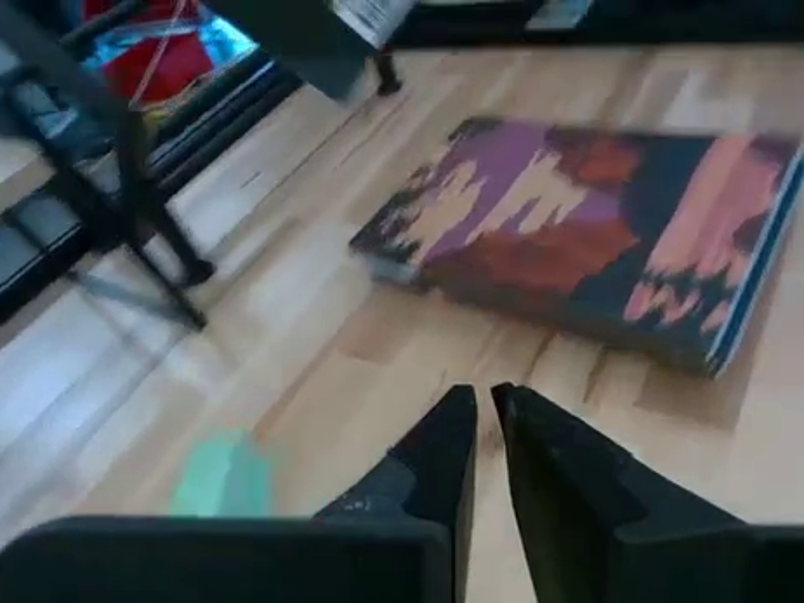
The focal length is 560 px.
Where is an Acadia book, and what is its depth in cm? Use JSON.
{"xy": [603, 231], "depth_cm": 30.4}
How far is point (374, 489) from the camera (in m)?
0.066
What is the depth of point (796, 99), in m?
0.394
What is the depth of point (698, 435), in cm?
25.1
